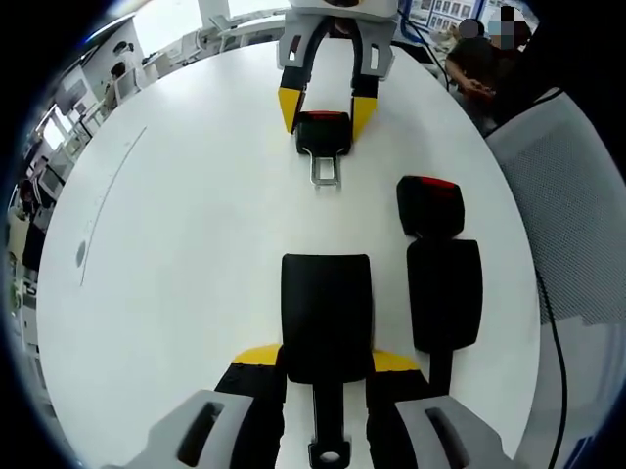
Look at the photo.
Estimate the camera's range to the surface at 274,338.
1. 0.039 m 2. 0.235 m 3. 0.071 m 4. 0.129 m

4.

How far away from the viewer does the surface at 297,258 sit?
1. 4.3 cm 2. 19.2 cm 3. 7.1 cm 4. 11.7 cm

4.

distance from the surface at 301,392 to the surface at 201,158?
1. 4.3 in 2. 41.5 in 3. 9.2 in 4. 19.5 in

3.

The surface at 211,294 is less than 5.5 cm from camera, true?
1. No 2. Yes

1.

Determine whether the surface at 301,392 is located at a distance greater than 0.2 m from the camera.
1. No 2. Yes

1.

